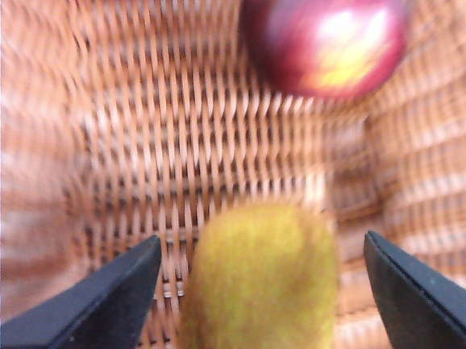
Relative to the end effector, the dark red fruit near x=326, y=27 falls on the right.
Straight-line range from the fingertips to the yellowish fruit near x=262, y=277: 1.6 cm.
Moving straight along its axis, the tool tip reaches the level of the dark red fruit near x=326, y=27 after 3.2 cm.
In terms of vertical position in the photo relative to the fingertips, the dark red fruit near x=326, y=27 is further up.
